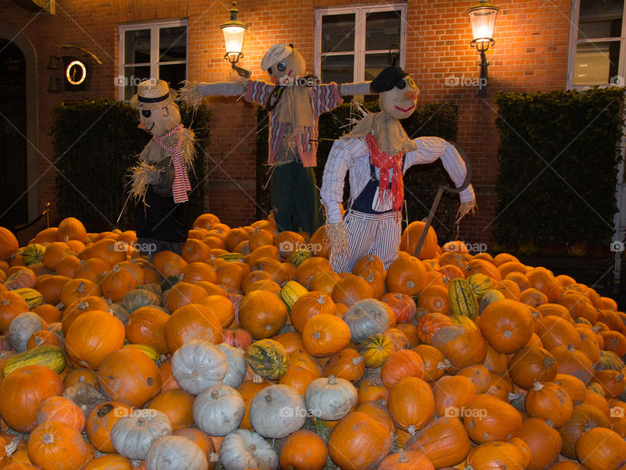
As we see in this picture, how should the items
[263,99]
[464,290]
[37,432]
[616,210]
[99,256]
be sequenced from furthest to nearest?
[616,210] → [263,99] → [99,256] → [464,290] → [37,432]

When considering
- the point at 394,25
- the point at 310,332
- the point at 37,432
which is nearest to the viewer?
the point at 37,432

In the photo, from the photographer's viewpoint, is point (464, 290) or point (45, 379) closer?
point (45, 379)

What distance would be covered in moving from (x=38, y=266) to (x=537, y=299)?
343 cm

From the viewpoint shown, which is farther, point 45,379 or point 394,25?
point 394,25

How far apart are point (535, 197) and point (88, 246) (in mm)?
6395

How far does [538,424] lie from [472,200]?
2077 millimetres

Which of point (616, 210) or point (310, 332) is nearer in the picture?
point (310, 332)

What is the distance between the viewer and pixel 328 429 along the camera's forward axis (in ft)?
7.18

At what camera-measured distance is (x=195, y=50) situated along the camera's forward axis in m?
9.91

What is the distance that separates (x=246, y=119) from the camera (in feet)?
31.7

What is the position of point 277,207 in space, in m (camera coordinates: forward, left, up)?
(4.69, 0.32, 0.25)

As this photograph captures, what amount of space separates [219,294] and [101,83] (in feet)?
30.0

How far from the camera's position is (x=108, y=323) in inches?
94.2

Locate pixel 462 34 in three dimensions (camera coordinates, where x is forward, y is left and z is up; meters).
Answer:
(8.54, -2.41, 3.24)

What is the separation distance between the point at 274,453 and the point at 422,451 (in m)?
0.57

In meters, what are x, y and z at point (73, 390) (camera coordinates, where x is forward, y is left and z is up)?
(2.16, 1.02, -0.66)

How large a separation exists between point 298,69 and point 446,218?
15.1ft

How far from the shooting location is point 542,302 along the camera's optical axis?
3293 mm

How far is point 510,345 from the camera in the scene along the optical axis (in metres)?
2.58

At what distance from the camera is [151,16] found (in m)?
10.1

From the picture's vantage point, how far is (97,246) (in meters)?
3.74

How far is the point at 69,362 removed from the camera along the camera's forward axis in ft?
8.05
